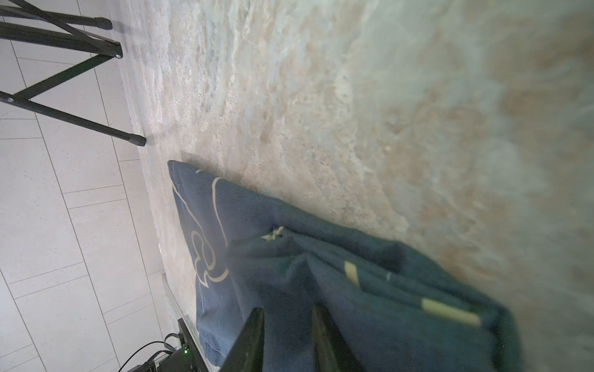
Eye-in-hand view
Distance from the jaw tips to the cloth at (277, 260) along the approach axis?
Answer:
approximately 2.0 centimetres
